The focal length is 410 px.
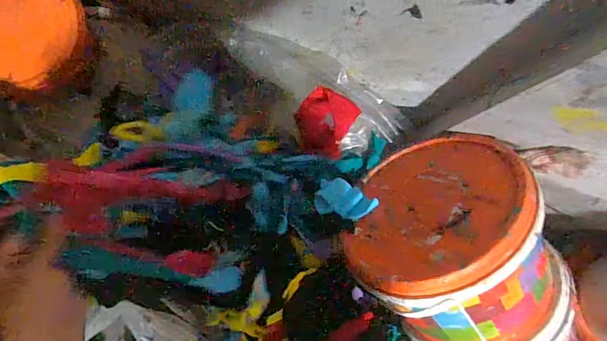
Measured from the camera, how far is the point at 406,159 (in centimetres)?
52.9

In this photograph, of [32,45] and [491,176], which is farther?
[32,45]

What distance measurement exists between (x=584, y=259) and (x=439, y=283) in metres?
0.336

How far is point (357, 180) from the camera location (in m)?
0.542

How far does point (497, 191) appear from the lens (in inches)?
16.47

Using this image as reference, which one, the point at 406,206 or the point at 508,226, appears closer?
the point at 508,226

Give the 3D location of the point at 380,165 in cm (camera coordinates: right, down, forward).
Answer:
(10.2, -0.7, 54.4)

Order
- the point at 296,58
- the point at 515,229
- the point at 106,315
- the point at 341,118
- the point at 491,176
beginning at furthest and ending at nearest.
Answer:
the point at 106,315, the point at 296,58, the point at 341,118, the point at 491,176, the point at 515,229

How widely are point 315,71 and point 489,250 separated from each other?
1.157ft

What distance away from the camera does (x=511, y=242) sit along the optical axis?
373 millimetres

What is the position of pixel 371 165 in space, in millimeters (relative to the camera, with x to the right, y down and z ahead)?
(92, -7, 552)

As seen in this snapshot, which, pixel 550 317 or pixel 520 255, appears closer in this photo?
pixel 520 255

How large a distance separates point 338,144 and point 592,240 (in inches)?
14.86

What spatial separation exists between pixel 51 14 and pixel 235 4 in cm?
30.0

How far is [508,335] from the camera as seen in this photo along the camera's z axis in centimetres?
45.7

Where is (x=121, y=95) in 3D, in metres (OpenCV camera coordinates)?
(-0.314, -0.130, 0.706)

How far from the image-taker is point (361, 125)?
0.566 m

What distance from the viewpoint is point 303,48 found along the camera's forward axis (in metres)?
0.604

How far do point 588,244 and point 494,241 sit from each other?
0.294 m

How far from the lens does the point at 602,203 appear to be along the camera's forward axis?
21.37 inches

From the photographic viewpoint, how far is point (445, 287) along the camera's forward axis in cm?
38.9

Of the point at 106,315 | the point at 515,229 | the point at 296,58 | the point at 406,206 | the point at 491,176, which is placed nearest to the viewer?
the point at 515,229

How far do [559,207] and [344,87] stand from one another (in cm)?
36.2
